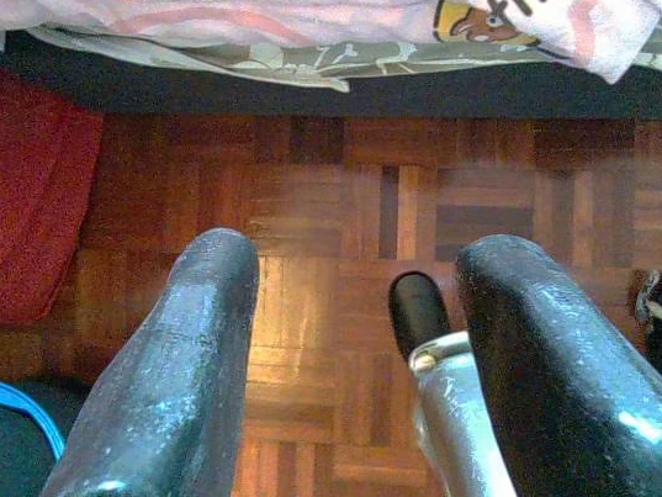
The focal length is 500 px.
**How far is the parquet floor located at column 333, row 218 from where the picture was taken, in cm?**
About 70.0 cm

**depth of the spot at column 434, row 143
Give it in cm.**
About 68.4 cm

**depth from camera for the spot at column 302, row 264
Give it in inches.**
About 27.8 in

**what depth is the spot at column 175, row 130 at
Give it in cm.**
About 71.3 cm

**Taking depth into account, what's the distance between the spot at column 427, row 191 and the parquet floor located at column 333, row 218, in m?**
About 0.136 m

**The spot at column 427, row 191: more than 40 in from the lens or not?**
No

